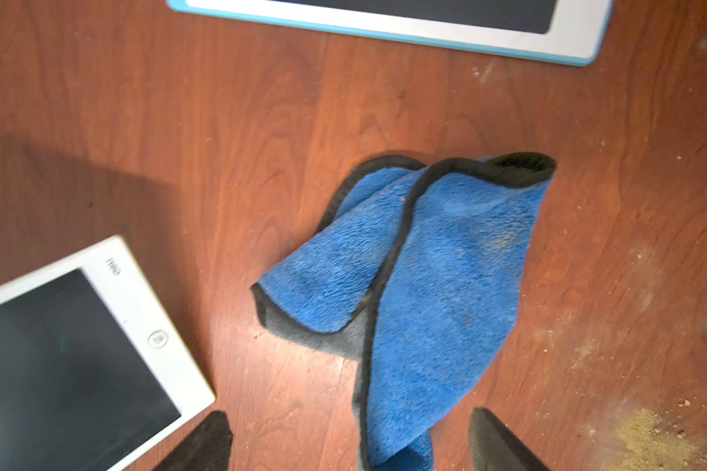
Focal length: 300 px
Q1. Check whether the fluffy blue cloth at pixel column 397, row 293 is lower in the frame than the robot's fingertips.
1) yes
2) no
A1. 2) no

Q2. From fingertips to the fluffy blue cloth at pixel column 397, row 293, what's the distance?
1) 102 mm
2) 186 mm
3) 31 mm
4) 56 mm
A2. 1) 102 mm

